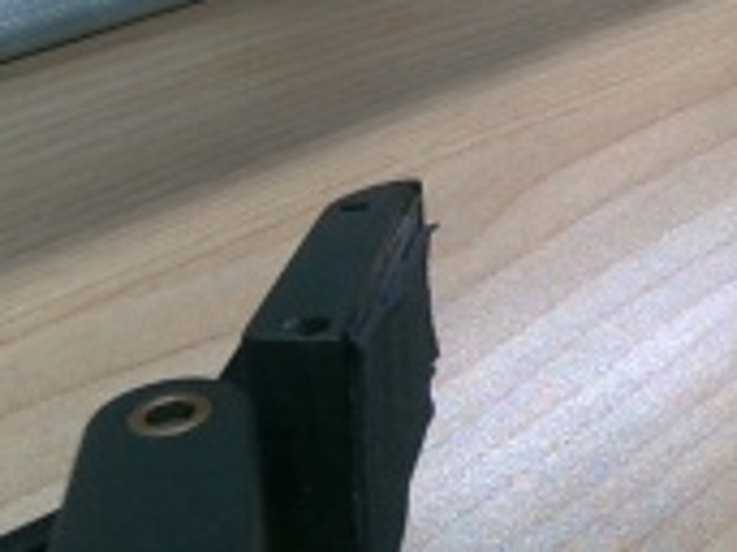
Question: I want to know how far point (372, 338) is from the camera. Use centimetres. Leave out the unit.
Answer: 8.4

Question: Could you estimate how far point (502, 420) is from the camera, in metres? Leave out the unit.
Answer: 0.151

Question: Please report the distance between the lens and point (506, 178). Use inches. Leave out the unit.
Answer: 7.0

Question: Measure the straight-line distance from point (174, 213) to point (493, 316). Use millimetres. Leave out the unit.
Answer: 58

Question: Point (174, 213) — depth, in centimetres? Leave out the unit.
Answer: 17.3

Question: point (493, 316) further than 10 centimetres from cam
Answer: yep

